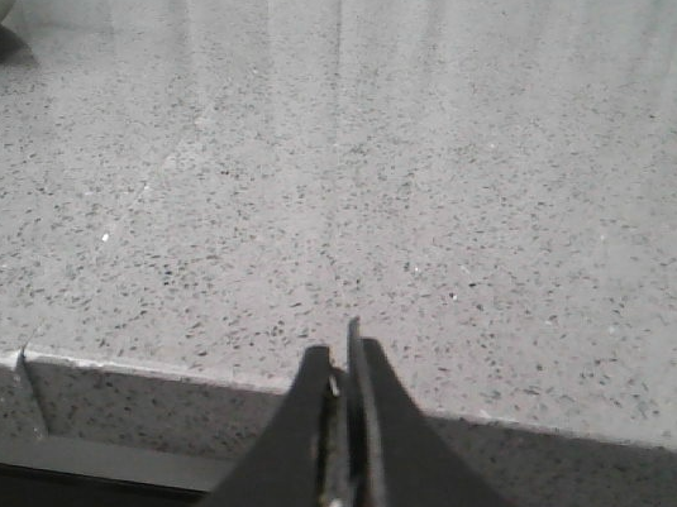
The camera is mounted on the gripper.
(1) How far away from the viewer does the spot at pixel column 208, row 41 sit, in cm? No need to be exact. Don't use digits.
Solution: forty centimetres
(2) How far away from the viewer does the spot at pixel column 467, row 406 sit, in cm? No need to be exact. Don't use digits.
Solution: eighteen centimetres
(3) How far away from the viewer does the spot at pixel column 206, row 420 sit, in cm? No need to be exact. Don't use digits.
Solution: nineteen centimetres
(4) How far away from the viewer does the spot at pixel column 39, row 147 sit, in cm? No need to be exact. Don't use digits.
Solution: twenty-eight centimetres
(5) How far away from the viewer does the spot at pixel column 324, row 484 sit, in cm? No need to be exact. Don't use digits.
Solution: seven centimetres
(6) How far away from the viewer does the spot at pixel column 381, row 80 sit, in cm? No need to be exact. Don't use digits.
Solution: thirty-six centimetres
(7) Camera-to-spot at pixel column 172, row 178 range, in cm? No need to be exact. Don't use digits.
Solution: twenty-seven centimetres
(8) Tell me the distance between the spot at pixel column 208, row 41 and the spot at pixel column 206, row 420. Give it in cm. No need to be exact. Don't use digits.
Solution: twenty-nine centimetres
